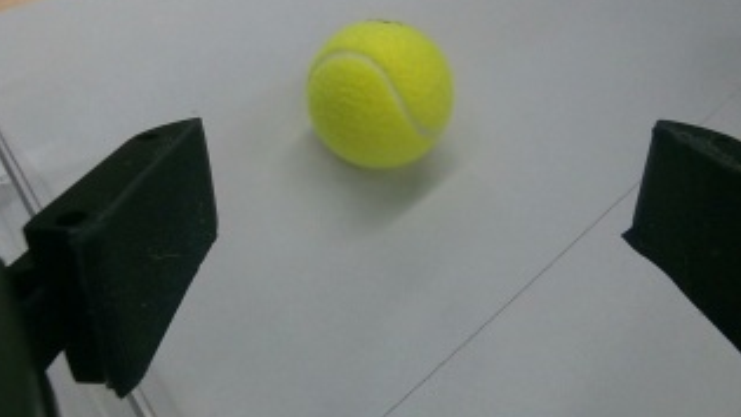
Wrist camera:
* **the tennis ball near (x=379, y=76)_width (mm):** 62
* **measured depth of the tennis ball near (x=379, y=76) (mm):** 205
